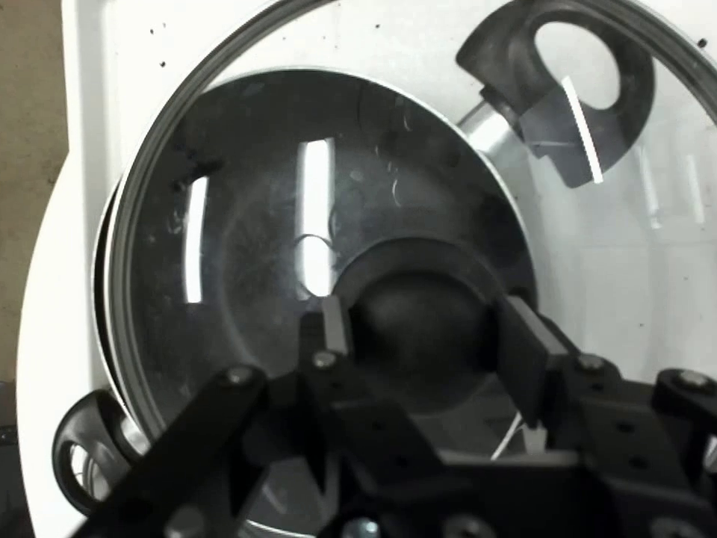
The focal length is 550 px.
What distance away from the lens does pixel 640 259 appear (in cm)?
34.7

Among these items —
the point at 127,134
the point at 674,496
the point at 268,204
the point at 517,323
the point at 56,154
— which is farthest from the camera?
the point at 56,154

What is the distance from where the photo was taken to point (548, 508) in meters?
0.089

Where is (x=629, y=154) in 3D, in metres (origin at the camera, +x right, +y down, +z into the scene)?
(0.160, -0.068, 0.338)

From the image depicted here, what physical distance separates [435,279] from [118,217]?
12.9cm

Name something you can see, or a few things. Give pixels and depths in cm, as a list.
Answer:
- lid [258, 223]: 21.4 cm
- knob [426, 321]: 16.4 cm

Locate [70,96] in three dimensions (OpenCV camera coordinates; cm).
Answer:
(-21.9, -13.1, 40.2)

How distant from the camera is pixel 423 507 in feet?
0.253

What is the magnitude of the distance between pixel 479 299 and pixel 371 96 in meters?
0.090

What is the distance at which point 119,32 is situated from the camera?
0.408 meters

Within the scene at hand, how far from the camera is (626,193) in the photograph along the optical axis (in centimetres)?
34.3

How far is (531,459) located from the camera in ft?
0.337

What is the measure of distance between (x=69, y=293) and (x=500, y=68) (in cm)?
39.8

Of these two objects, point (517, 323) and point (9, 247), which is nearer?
point (517, 323)

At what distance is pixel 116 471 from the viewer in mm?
339

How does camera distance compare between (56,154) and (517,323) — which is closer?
(517,323)

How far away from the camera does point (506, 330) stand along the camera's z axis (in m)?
0.161

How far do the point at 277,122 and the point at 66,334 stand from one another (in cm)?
35.8
